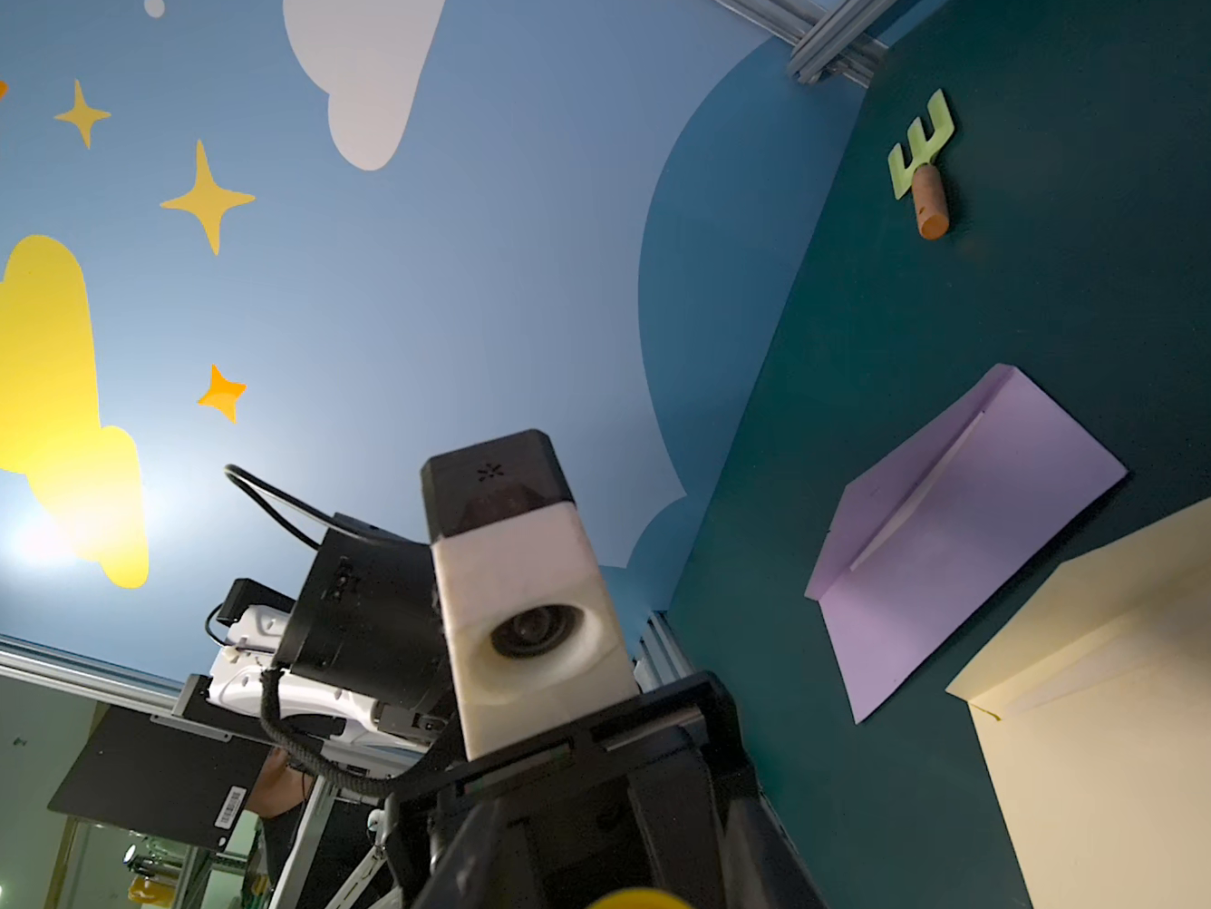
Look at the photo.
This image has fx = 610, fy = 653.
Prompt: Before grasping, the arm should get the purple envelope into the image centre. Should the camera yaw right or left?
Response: right

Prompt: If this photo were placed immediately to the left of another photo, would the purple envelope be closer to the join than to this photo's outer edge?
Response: yes

